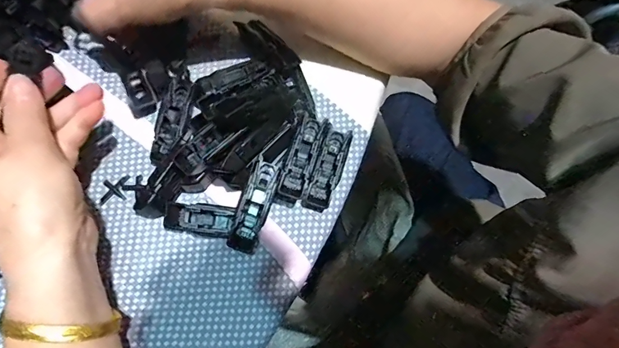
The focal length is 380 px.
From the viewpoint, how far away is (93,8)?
0.806 feet

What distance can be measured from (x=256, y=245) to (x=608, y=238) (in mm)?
211

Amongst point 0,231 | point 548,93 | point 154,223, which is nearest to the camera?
point 0,231

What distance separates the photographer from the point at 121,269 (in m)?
0.262

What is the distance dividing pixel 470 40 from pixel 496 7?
1.29 inches

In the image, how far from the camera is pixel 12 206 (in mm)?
169

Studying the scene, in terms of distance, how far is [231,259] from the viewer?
0.273m

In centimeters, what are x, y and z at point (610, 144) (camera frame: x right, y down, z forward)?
(17.3, -1.6, 22.7)

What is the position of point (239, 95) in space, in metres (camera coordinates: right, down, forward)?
(-0.054, -0.059, 0.290)

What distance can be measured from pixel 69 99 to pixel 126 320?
0.151m

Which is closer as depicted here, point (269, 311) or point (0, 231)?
point (0, 231)

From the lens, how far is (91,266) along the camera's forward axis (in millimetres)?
198

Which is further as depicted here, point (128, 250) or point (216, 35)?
point (216, 35)

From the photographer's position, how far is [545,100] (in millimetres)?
251

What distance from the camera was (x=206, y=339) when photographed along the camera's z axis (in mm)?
254

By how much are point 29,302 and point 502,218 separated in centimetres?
50.2

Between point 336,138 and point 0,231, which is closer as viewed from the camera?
point 0,231

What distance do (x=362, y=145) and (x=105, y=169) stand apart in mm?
201

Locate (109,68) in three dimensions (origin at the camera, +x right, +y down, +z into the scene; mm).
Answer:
(-162, -85, 305)

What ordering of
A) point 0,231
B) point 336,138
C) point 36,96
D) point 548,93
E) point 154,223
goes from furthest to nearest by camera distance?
point 336,138
point 154,223
point 548,93
point 36,96
point 0,231

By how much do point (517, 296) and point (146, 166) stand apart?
0.896 feet

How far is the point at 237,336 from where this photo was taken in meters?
0.257

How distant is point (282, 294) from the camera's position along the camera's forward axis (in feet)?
0.886
